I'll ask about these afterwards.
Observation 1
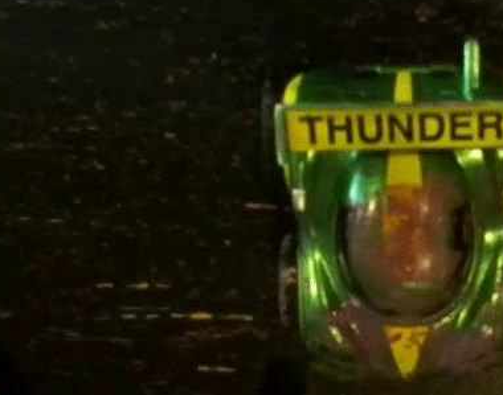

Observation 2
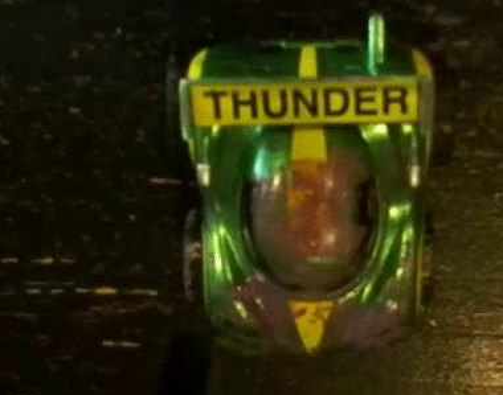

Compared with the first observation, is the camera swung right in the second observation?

yes

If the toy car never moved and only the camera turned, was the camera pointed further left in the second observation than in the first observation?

no

